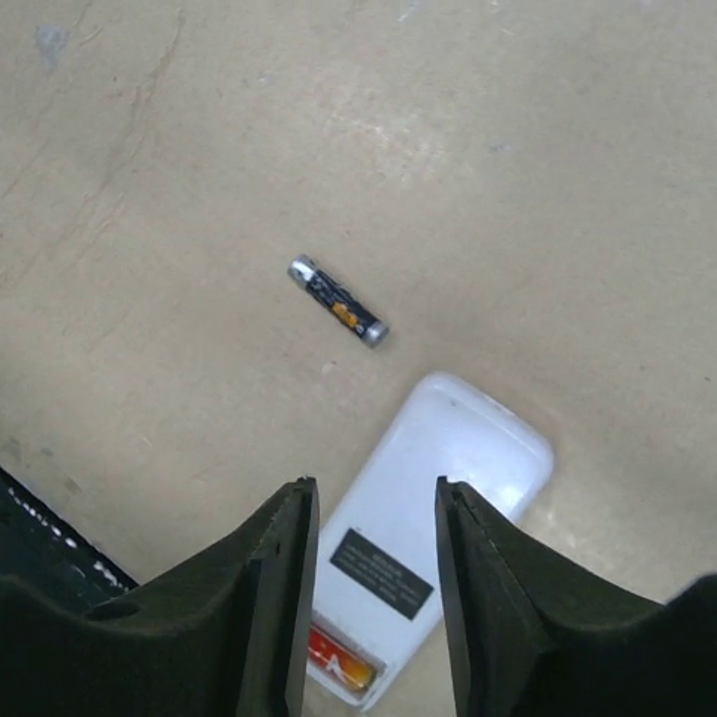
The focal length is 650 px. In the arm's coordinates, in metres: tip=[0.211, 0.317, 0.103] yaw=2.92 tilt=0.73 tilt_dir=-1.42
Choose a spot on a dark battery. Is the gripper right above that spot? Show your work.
Dark battery: at (338, 303)
Going straight down, the gripper lands at: (446, 417)
Offset right in the image ~ -0.041 m
Offset up in the image ~ 0.037 m
Image right, in the arm's axes = (cos(yaw), sin(yaw)) = (cos(2.92), sin(2.92)) = (-0.976, 0.220)
Image up, in the arm's axes = (-sin(yaw), cos(yaw)) = (-0.220, -0.976)
Move = offset right * image right + offset up * image up = -0.041 * (-0.976, 0.220) + 0.037 * (-0.220, -0.976) = (0.032, -0.045) m
Goal = tip + move = (0.211, 0.317) + (0.032, -0.045) = (0.243, 0.272) m
Distance to move = sqrt(0.032**2 + (-0.045)**2) = 0.055 m
Lined up (within 0.02 m)? 0.055 >= 0.02, so no
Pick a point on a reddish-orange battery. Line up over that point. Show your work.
Reddish-orange battery: at (345, 659)
Going straight down, the gripper lands at: (446, 417)
Offset right in the image ~ -0.039 m
Offset up in the image ~ -0.098 m
Image right, in the arm's axes = (cos(yaw), sin(yaw)) = (cos(2.92), sin(2.92)) = (-0.976, 0.220)
Image up, in the arm's axes = (-sin(yaw), cos(yaw)) = (-0.220, -0.976)
Move = offset right * image right + offset up * image up = -0.039 * (-0.976, 0.220) + (-0.098) * (-0.220, -0.976) = (0.060, 0.087) m
Goal = tip + move = (0.211, 0.317) + (0.060, 0.087) = (0.271, 0.404) m
Distance to move = sqrt(0.060**2 + 0.087**2) = 0.106 m
Lined up before the move (within 0.02 m)? 0.106 >= 0.02, so no
